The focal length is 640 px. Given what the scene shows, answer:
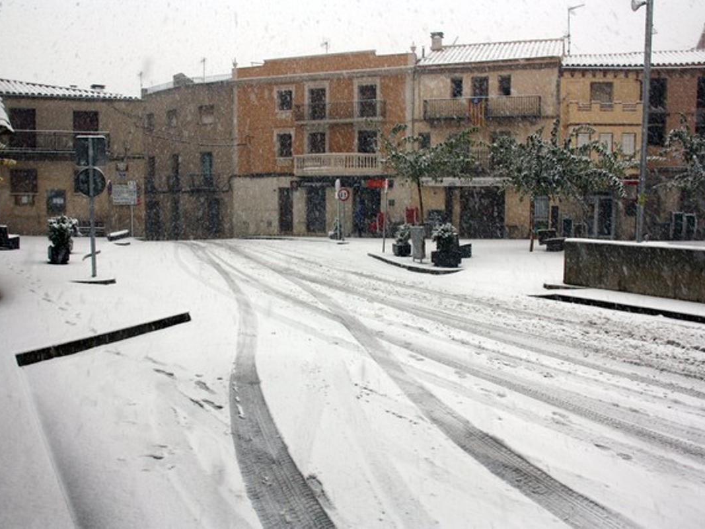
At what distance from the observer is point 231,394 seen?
18.6 ft

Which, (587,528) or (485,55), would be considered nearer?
(587,528)

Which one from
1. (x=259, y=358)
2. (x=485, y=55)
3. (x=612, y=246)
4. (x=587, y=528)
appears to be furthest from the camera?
(x=485, y=55)

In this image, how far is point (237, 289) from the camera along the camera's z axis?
12.6 m

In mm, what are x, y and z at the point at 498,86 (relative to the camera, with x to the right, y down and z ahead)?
(7665, -9354, 33569)

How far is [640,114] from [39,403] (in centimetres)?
3424

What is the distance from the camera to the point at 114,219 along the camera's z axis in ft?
121

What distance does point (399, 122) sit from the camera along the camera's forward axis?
34.8 m

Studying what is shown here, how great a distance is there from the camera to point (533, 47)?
34833 millimetres

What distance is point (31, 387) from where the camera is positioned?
18.1 ft

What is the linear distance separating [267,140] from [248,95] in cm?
300

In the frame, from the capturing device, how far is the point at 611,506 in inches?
149

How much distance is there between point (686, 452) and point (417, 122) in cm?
3131

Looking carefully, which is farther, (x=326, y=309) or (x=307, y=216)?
(x=307, y=216)

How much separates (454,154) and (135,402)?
20.1 metres

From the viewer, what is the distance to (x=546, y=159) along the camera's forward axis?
72.7 feet

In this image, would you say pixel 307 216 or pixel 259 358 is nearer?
pixel 259 358

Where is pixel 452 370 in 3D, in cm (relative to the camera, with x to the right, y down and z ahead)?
(106, 112, 676)

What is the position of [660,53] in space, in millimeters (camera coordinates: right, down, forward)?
(17347, -11861, 36204)

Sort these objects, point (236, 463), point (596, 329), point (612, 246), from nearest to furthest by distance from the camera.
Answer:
1. point (236, 463)
2. point (596, 329)
3. point (612, 246)

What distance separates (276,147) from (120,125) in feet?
30.0

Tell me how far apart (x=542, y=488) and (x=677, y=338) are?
5.57 meters

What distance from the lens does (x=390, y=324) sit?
9295 mm
